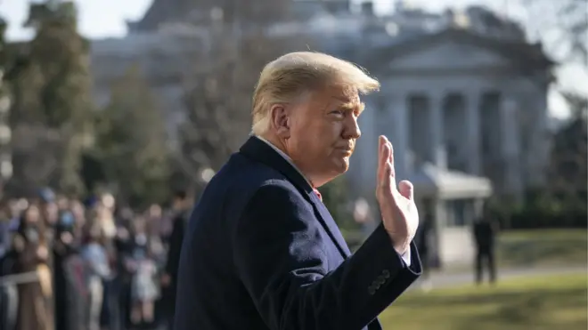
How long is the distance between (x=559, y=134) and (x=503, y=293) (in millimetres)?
46401

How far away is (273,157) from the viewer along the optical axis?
371 centimetres

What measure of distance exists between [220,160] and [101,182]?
94.2 feet

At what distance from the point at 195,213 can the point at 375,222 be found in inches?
1614

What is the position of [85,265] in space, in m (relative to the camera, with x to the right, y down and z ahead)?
(-2.44, 1.18, 17.53)

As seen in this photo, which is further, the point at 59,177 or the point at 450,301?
the point at 59,177

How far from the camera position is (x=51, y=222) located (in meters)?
18.0

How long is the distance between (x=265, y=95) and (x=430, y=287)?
28413mm

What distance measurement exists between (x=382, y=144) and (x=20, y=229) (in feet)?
40.4

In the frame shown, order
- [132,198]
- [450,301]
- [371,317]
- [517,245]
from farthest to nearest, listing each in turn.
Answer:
[132,198] → [517,245] → [450,301] → [371,317]

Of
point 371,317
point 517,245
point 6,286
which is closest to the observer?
point 371,317

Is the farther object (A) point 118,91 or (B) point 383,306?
(A) point 118,91

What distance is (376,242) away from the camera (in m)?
3.36

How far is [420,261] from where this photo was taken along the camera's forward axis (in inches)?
136

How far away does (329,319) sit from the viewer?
3309 millimetres

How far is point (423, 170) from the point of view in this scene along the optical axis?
44.3 m

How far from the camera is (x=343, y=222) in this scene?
6744 centimetres

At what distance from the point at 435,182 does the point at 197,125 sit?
18.5 metres

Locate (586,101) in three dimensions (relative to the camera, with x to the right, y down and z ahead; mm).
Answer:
(5536, -1197, 28328)

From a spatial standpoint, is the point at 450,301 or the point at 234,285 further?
the point at 450,301

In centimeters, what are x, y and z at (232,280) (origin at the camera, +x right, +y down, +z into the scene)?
(-15, 27, 355)

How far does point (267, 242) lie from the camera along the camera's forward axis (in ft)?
11.3

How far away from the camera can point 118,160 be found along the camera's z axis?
255ft
